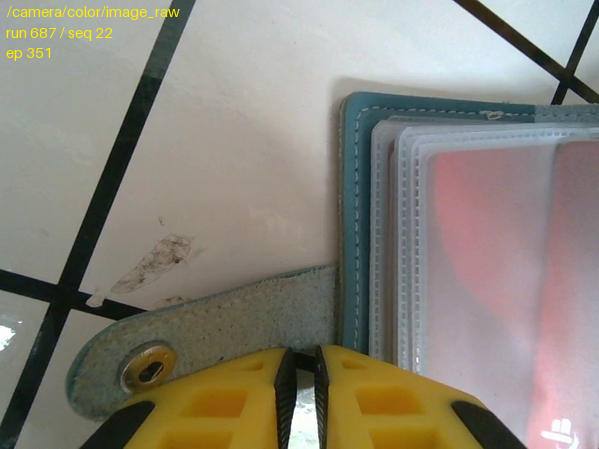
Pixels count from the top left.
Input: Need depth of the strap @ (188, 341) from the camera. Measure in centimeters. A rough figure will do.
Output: 8 centimeters.
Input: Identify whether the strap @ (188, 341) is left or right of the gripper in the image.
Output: Left.
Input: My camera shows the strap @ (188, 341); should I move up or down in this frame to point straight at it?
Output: Up.
